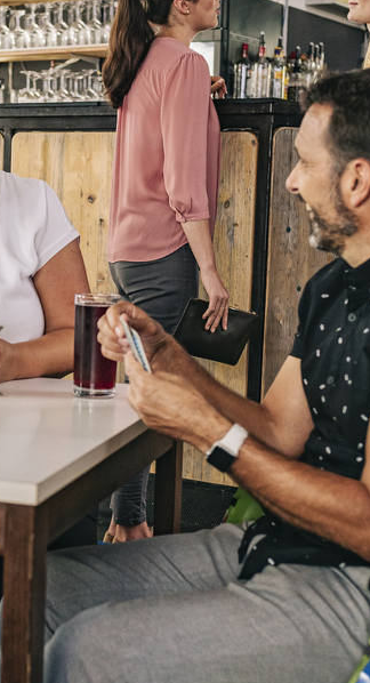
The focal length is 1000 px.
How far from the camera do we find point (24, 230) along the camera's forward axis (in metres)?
1.99

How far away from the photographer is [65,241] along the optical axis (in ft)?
6.64

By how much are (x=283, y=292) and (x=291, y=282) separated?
44 mm

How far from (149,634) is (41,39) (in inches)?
204

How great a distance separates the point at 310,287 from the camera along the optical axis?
1596 millimetres

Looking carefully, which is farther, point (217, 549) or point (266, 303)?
point (266, 303)

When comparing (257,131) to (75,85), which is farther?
(75,85)

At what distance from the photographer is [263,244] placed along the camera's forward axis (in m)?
3.41

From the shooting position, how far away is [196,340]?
2.94m

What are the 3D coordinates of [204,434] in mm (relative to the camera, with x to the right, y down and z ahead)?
(27, 126, 1379)

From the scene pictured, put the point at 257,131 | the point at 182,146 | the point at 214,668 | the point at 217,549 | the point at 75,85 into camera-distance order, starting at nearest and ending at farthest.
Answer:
the point at 214,668 → the point at 217,549 → the point at 182,146 → the point at 257,131 → the point at 75,85

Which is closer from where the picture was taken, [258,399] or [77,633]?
[77,633]

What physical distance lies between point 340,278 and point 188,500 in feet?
7.00

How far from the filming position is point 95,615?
4.31 feet

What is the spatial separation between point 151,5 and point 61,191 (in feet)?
3.32

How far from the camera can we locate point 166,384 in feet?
4.56

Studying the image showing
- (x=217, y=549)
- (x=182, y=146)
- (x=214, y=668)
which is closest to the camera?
(x=214, y=668)

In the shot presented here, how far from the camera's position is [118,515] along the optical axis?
9.66 ft

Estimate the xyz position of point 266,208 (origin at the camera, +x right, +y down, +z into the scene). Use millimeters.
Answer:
(277, -452, 3389)

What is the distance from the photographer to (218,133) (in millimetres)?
3031

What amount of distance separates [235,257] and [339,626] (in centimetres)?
226

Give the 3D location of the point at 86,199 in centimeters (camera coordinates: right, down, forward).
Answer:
(-37, -54, 376)

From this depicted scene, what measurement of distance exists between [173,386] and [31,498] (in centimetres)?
36
